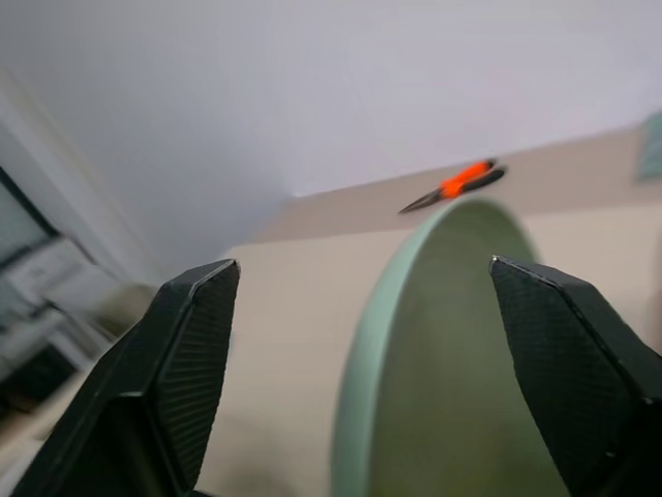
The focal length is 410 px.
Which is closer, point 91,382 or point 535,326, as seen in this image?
point 91,382

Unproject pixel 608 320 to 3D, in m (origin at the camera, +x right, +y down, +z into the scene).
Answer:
(0.047, 0.012, 0.066)

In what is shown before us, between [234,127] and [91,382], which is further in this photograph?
[234,127]

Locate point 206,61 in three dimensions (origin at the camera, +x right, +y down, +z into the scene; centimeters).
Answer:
(-24.3, -37.9, 82.9)

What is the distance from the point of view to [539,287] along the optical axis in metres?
0.080

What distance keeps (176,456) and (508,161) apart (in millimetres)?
604

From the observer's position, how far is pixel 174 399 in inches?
2.45

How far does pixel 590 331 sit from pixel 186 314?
6.6 cm

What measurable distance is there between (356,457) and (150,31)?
38.78 inches

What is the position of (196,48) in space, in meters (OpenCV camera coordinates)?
(-0.262, -0.403, 0.821)

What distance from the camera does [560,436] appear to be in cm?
7.2

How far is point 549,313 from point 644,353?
0.65 inches

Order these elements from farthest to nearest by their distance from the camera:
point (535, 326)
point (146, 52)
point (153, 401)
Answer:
point (146, 52)
point (535, 326)
point (153, 401)

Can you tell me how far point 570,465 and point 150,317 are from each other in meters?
0.075

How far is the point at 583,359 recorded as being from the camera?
2.60 inches

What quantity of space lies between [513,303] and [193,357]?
0.222 feet

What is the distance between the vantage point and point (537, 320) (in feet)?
0.262

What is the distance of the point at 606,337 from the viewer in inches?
2.49

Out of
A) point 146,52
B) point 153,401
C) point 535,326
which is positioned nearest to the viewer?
point 153,401

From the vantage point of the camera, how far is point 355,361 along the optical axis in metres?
0.097

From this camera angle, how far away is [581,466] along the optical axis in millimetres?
67

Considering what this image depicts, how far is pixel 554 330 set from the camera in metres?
0.074
